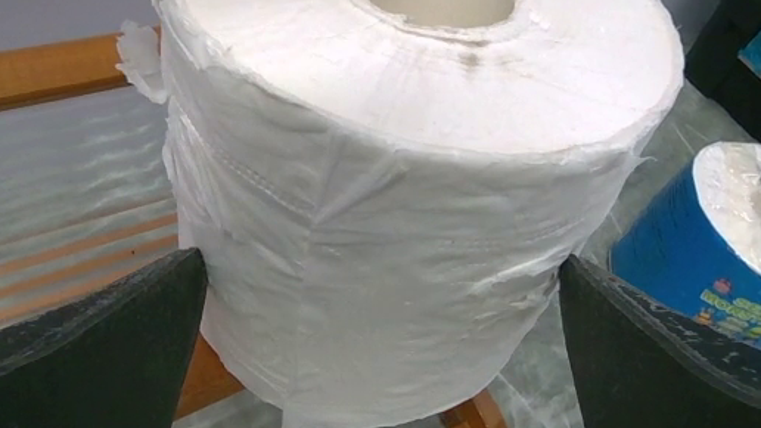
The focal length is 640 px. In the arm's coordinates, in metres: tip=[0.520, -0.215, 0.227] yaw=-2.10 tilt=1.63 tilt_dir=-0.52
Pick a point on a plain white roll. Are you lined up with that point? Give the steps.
Plain white roll: pixel (418, 81)
Going straight down, the gripper lands at: (379, 267)
Error right in the picture ≈ -0.005 m (measured parallel to the ground, though from here the point appears right of the landing spot)
Error up in the picture ≈ -0.001 m
Picture right, in the arm's axes = (cos(yaw), sin(yaw)) = (cos(-2.10), sin(-2.10)) = (-0.505, -0.863)
Picture up, in the arm's axes = (-sin(yaw), cos(yaw)) = (0.863, -0.505)
Move = error right * picture right + error up * picture up = -0.005 * (-0.505, -0.863) + (-0.001) * (0.863, -0.505) = (0.002, 0.005) m
New position = tip + move = (0.520, -0.215) + (0.002, 0.005) = (0.522, -0.210) m
Distance to move = sqrt(0.002^2 + 0.005^2) = 0.005 m
Lined up (within 0.02 m)? 0.005 < 0.02, so yes
